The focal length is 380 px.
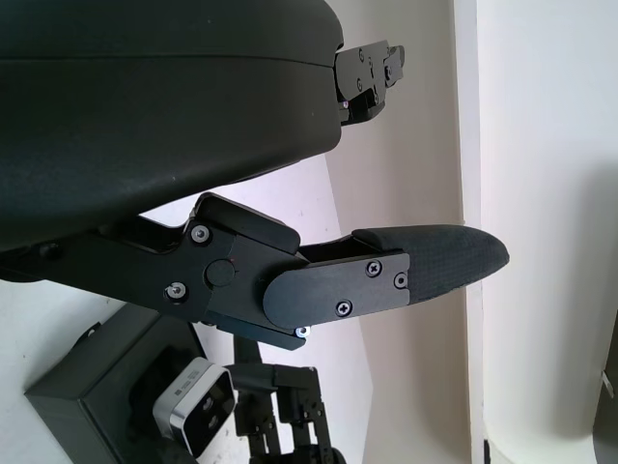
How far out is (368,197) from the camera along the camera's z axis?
70.3 cm

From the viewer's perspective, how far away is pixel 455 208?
665 millimetres

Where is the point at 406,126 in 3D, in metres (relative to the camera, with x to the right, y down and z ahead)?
(0.162, -0.171, 0.628)

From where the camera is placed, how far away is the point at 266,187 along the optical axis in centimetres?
45.6

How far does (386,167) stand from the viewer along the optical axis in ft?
2.195

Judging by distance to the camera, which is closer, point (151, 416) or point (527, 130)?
point (151, 416)

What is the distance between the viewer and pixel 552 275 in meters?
0.681

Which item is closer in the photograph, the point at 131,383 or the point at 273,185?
the point at 131,383

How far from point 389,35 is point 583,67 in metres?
0.281

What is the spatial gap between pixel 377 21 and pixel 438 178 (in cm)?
26.9

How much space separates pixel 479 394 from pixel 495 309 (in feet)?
0.603

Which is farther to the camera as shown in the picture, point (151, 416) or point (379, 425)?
point (379, 425)

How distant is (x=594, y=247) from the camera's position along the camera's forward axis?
64.1 cm

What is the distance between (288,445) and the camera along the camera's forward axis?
0.459 m

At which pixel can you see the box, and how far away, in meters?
(92, 411), 0.171 meters

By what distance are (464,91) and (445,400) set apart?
68.6 centimetres

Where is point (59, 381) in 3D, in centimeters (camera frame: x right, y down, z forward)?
(-11.9, 7.3, 17.9)

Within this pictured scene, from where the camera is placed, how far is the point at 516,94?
1.886 feet
